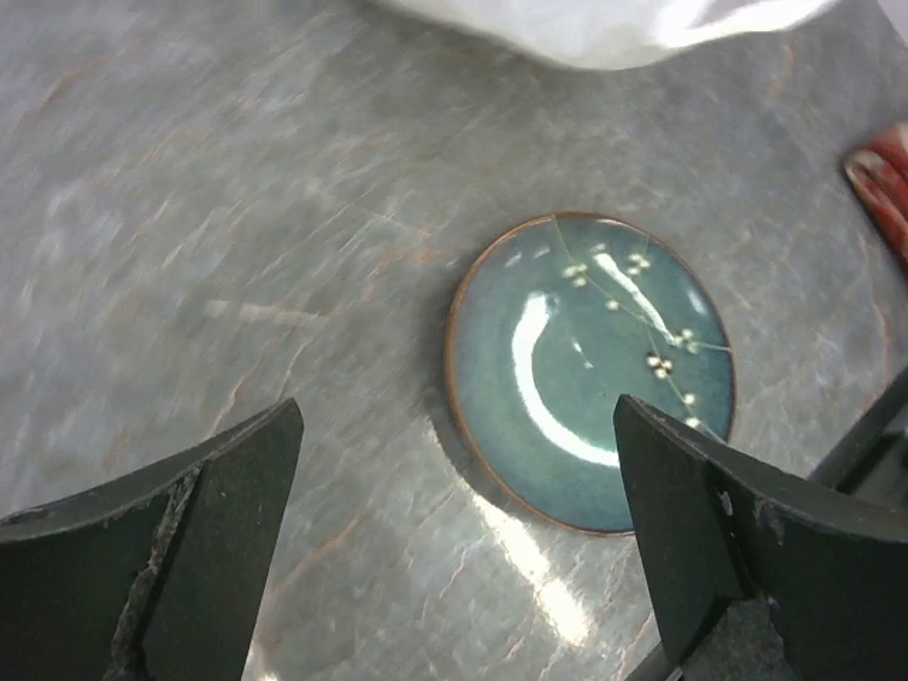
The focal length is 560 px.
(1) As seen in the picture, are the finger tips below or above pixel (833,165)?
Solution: Below
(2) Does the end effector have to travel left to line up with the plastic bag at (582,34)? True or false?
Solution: False
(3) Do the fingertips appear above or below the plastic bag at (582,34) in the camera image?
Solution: Below
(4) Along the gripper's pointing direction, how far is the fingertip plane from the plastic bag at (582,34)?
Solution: 21.2 centimeters
